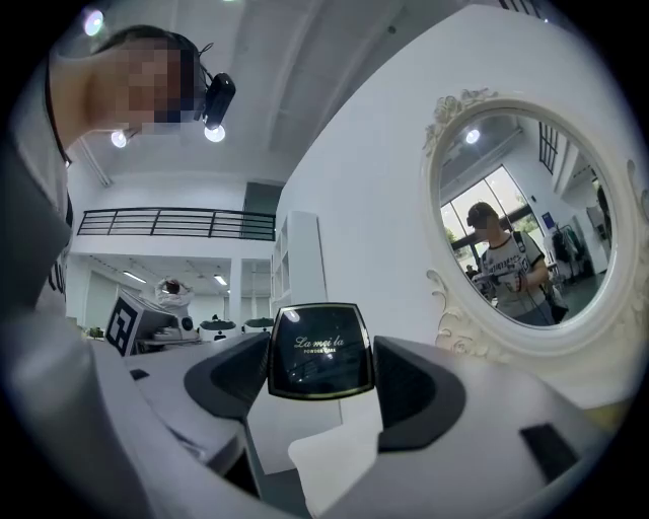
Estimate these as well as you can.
> depth of the point at (204, 246)
2.76 metres.
> please estimate depth for the point at (271, 131)
3.10 metres.
> What's the z-distance of the point at (192, 258) from the camera?
2.63 metres.
> Which is farther out, the point at (310, 281) or the point at (210, 242)?
The point at (210, 242).
> Give me the depth of the point at (236, 381).
0.07 metres.
